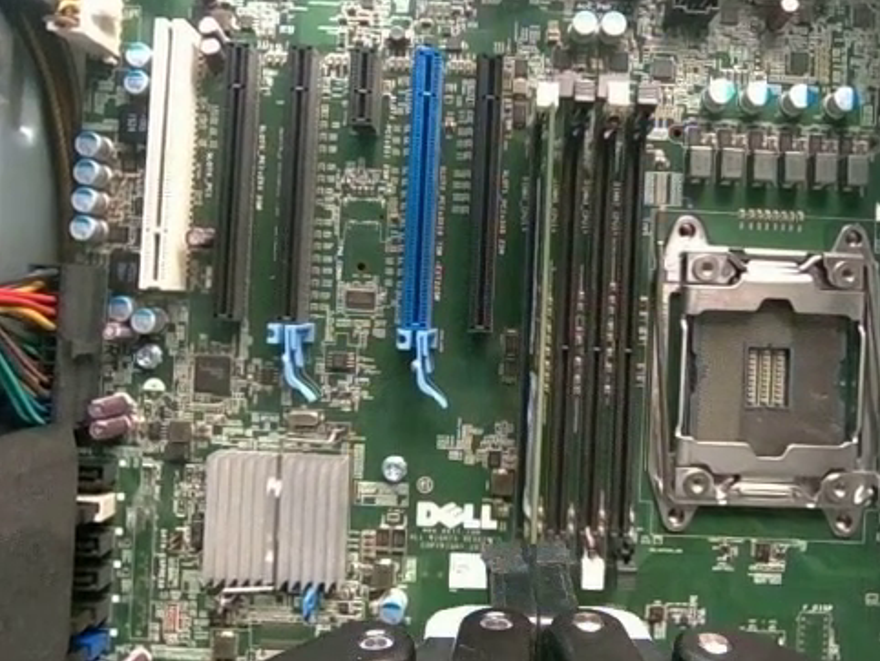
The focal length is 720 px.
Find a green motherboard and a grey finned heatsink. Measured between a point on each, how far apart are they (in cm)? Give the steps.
Green motherboard: at (482, 468), depth: about 23.9 cm
Grey finned heatsink: at (276, 508), depth: about 23.2 cm
Offset across the image: about 6.8 cm
Depth offset = 23.9 - 23.2 = 0.7 cm
Straight-line distance = sqrt(offset across the image^2 + depth offset^2) = sqrt(6.8^2 + 0.7^2) = 6.8 cm
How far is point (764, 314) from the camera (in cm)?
23.7
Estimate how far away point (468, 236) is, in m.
0.241
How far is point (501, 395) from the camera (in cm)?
23.9
